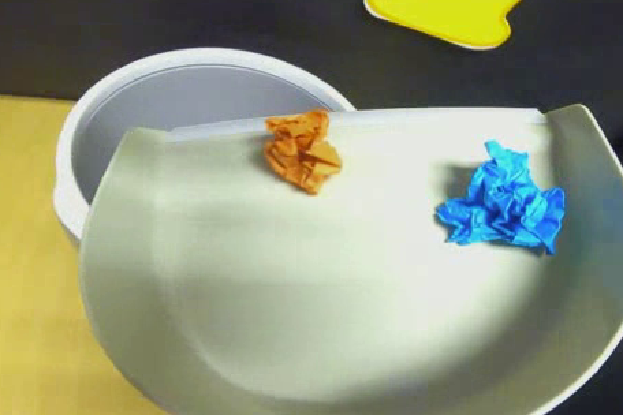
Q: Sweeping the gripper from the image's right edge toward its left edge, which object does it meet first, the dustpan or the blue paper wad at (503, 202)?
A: the blue paper wad
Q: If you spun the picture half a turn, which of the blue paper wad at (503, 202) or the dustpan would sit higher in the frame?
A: the dustpan
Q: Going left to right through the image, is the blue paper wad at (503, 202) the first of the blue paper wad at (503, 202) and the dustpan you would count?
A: no
